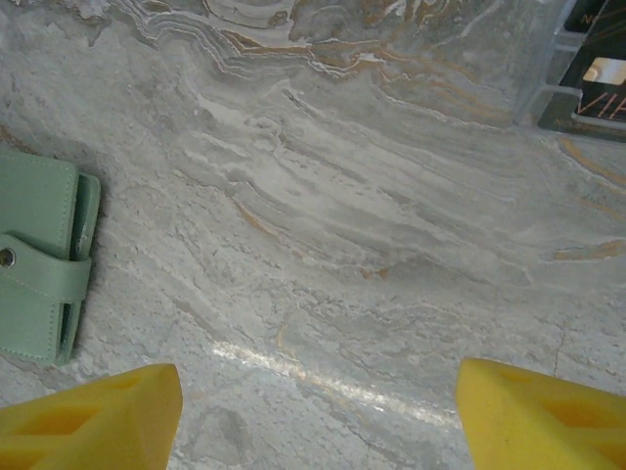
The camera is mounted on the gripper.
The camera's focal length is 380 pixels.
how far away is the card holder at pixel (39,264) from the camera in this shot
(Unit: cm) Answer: Depth: 18.1cm.
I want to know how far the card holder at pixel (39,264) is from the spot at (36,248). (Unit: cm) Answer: It comes to 1.1cm.
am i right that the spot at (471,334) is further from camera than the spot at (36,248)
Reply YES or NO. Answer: NO
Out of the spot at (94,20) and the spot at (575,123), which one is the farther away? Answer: That's the spot at (94,20).
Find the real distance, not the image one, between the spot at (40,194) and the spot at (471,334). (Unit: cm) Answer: About 20.9cm.
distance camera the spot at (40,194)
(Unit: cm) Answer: It's about 18.5cm away.
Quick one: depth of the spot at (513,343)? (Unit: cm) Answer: About 15.0cm.
